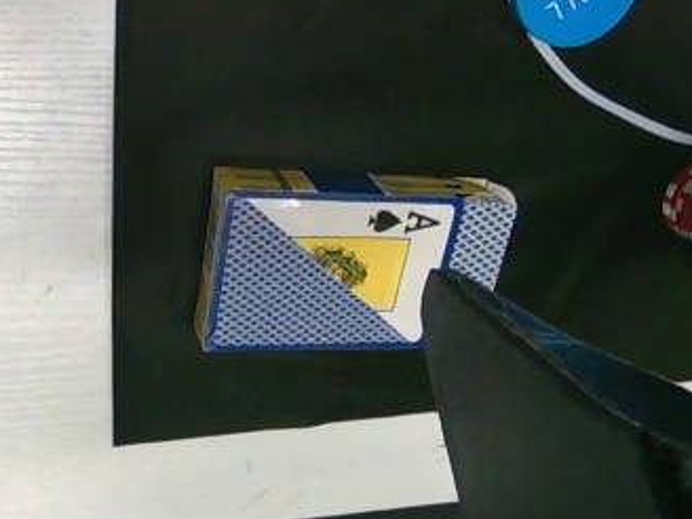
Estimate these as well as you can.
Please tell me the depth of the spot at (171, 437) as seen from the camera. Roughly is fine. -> 14 inches.
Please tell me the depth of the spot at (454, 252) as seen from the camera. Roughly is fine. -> 13 inches.
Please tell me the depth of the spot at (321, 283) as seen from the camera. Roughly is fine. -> 12 inches.
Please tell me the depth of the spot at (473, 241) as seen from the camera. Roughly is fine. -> 13 inches.
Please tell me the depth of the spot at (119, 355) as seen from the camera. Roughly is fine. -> 13 inches.
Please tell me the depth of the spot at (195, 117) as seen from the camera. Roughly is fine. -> 11 inches.
